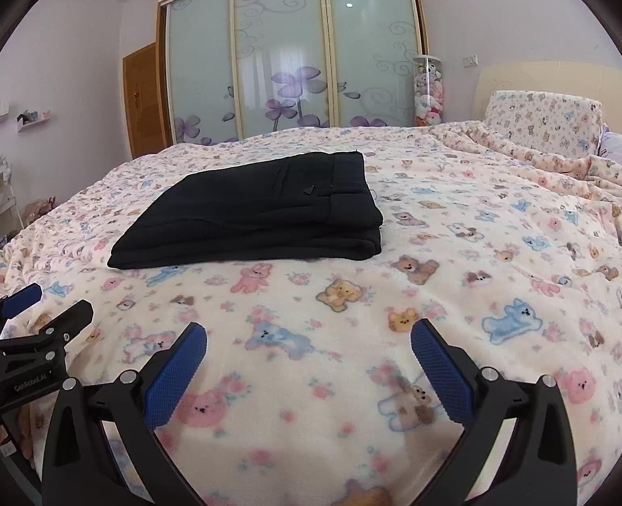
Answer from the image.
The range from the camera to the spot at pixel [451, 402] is 6.4 centimetres.
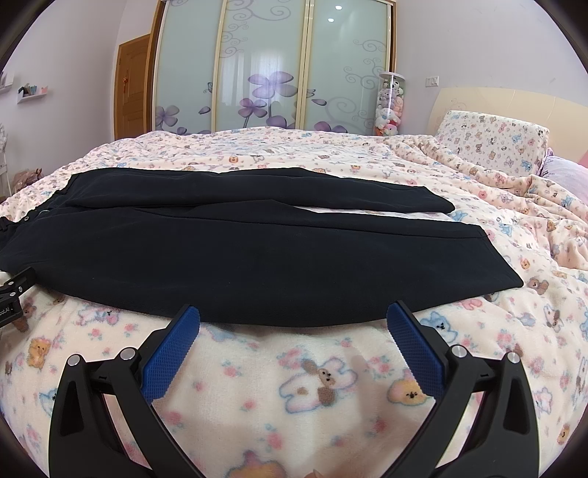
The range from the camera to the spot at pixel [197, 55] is 154.3 centimetres.
